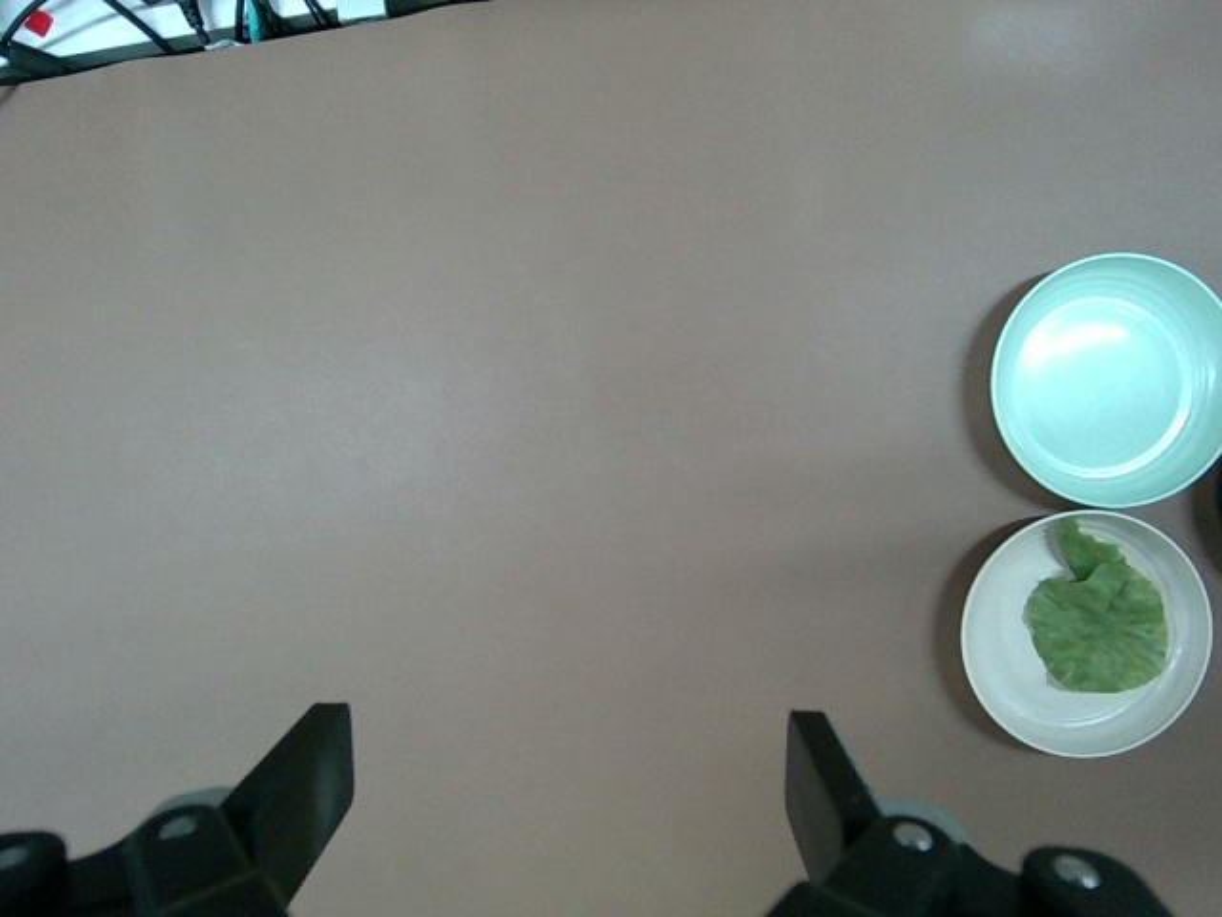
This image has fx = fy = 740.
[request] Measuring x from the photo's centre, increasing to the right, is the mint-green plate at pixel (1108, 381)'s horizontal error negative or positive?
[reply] Positive.
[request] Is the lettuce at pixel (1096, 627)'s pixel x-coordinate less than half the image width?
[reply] No.
